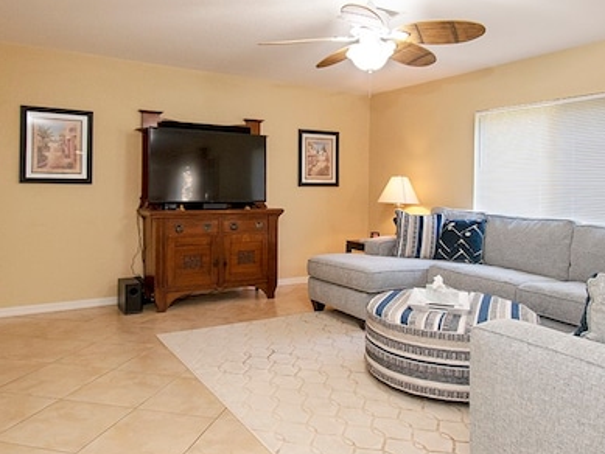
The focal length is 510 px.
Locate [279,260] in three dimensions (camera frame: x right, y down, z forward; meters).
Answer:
(-0.26, 0.37, 6.00)

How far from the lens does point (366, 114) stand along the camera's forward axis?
6450mm

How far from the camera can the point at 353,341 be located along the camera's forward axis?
392 centimetres

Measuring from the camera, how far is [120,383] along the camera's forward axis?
3131 mm

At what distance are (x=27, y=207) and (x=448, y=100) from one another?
4.22 m

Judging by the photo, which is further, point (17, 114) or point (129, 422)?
point (17, 114)

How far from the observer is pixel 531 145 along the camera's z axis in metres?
4.65

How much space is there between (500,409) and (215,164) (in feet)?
12.3

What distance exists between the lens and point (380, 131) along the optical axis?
6.32 m

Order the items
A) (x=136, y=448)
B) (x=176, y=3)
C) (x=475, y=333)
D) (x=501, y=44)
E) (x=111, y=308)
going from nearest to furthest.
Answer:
(x=475, y=333) < (x=136, y=448) < (x=176, y=3) < (x=501, y=44) < (x=111, y=308)

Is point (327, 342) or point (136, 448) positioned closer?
point (136, 448)

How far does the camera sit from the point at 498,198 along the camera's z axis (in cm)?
500

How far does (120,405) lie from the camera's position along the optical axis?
284 cm

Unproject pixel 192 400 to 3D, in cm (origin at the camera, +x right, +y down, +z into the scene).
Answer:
(-59, 93, 289)

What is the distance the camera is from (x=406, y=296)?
333 cm

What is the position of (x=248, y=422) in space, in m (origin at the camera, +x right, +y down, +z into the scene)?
(-0.26, 0.95, 2.63)

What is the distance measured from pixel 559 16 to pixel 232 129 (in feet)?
10.3

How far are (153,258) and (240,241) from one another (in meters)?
0.82

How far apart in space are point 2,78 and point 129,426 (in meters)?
3.34

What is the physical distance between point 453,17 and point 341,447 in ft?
9.33

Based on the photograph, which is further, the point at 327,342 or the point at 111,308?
the point at 111,308

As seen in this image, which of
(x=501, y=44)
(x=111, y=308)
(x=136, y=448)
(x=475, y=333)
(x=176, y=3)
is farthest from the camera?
(x=111, y=308)

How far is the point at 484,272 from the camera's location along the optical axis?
13.4 ft
